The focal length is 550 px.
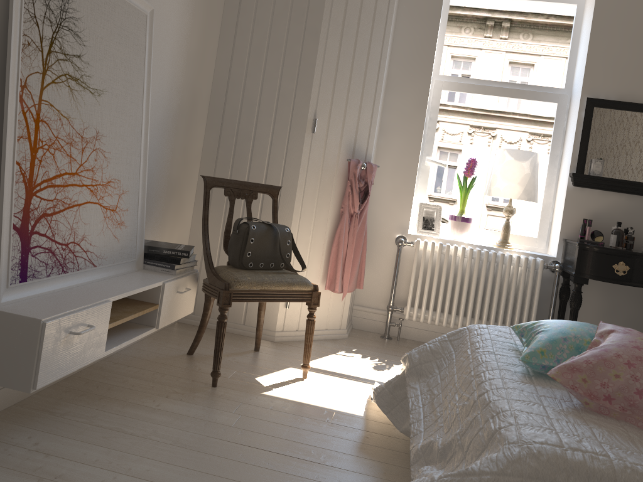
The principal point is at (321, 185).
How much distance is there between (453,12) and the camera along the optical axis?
398 cm

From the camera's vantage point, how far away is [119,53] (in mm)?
2212

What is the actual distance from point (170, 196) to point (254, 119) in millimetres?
671

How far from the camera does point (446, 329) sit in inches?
144

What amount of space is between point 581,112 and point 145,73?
268 cm

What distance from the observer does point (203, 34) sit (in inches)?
121

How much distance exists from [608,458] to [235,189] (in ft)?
7.15

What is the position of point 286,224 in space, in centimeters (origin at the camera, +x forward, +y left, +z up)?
(320, 20, -23)

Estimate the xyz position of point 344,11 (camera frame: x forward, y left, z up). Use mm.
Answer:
(3283, -136, 1029)

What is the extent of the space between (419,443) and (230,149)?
210 cm

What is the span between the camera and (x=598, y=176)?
347 cm

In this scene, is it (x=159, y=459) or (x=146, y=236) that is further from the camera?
(x=146, y=236)

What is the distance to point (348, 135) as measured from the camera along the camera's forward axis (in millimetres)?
3374

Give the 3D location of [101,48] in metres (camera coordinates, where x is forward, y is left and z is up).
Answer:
(2.09, 0.83, 0.52)

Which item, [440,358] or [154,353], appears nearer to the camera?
[440,358]

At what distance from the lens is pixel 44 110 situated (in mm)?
1789

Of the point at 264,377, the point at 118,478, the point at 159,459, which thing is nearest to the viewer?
the point at 118,478

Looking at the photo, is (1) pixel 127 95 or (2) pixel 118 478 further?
(1) pixel 127 95

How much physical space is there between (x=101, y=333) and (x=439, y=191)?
265 cm

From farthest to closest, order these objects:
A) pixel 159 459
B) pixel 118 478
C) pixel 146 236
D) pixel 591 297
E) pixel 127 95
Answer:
1. pixel 591 297
2. pixel 146 236
3. pixel 127 95
4. pixel 159 459
5. pixel 118 478

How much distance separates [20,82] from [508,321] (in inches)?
116

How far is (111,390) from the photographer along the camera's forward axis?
2.21m

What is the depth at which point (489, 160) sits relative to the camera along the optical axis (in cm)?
388
